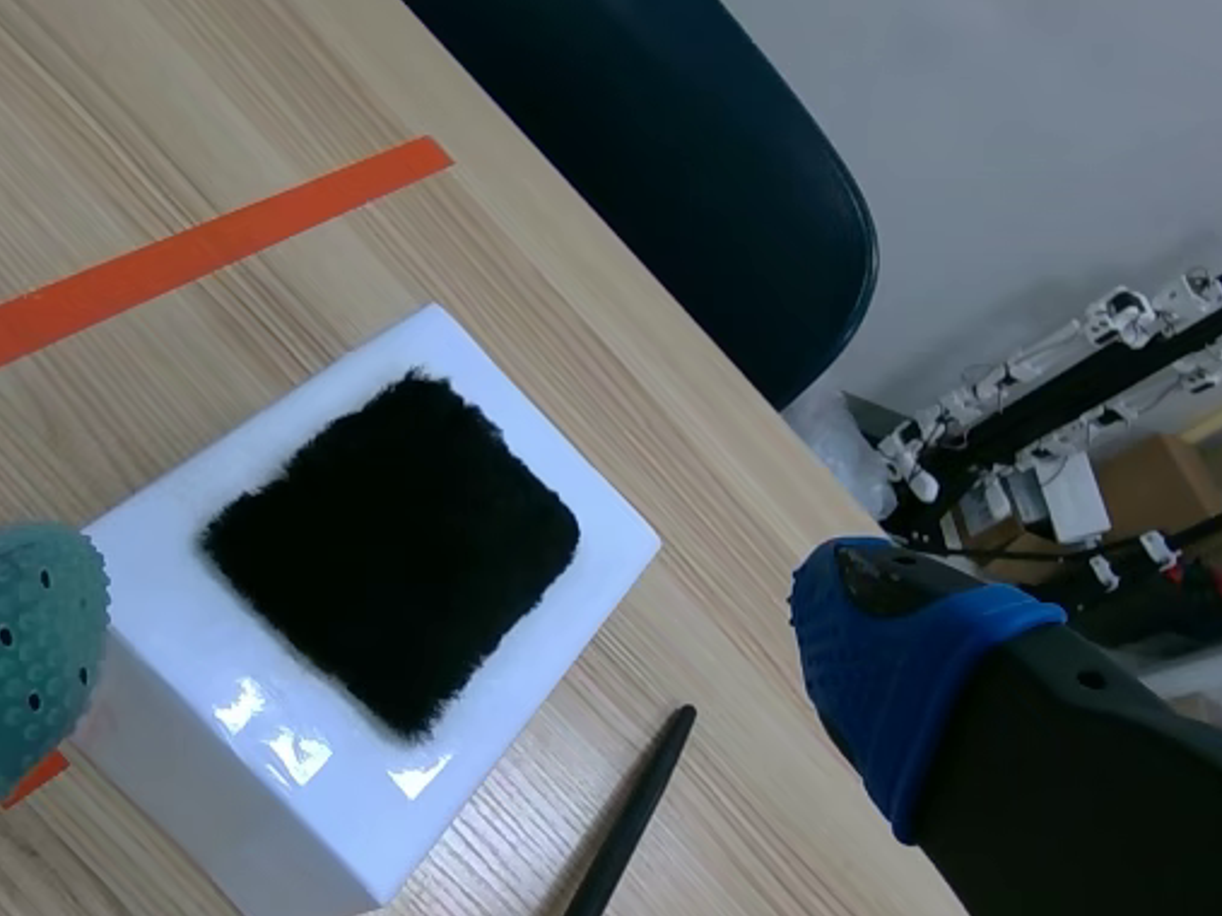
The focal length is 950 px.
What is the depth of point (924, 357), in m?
1.69
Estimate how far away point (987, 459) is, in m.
1.69
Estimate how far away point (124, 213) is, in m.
0.35
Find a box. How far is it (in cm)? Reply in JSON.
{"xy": [271, 774], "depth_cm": 21.5}
